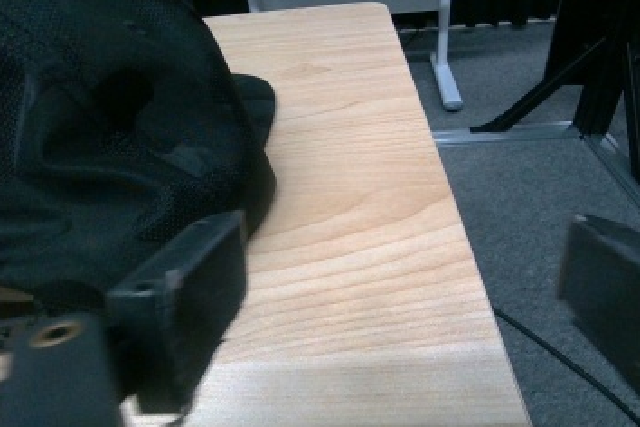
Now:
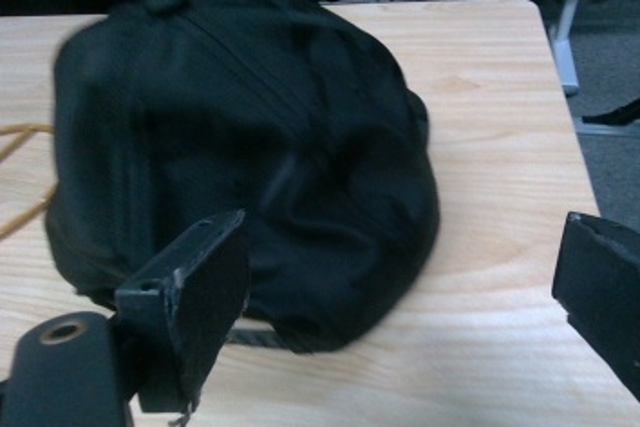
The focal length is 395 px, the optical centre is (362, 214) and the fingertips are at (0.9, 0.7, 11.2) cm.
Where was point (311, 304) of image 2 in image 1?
[88, 267]
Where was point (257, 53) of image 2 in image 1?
out of view
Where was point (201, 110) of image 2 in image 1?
out of view
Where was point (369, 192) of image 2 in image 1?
[161, 137]
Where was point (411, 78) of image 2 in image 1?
[262, 70]
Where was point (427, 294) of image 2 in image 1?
[261, 255]
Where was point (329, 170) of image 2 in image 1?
[93, 106]
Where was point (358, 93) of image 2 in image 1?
[135, 29]
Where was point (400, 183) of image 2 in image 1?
[204, 129]
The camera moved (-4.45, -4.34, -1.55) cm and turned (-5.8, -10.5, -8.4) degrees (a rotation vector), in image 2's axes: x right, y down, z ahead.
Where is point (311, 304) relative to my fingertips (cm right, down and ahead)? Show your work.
In image 1: (88, 267)
Lens distortion: small
With the camera's turn undone = (88, 267) rotated by (5.8, 10.5, 8.4) degrees = (183, 192)
Disparity in x = 183 - 311 = -128 px
Pixels from centre = 183 - 362 = -179 px
Depth = (focal length × move right - pixels from centre × move ahead) / disparity = (395 × (-4.45) - (-179) × (-1.55)) / (-128) = (-1757.75 - 277.45) / (-128) = -2035.2 / (-128) = 15.9 cm
Right of the camera = (x - centre x) × depth / focal length = (311 - 362) × 15.9 / 395 = -2.1 cm
Down from the camera = (y - centre y) × depth / focal length = (304 - 214) × 15.9 / 395 = 3.6 cm
From the fingertips = (right, down, depth) - fingertips = (-2.1, 3.6, 15.9) - (0.9, 0.7, 11.2) = (-3.0, 2.9, 4.7) cm
Is that point where the fingertips would close? no
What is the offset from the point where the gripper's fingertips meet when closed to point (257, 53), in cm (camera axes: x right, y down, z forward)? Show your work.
In image 1: out of view, so can't triangulate
Estimated depth ≈ 14.7 cm
Right of the camera = (x - centre x) × depth / focal length = (257 - 362) × 14.7 / 395 = -3.9 cm
Down from the camera = (y - centre y) × depth / focal length = (53 - 214) × 14.7 / 395 = -6.0 cm
From the fingertips = (right, down, depth) - fingertips = (-3.9, -6.0, 14.7) - (0.9, 0.7, 11.2) = (-4.8, -6.7, 3.5) cm
Is that point where the fingertips would close? no
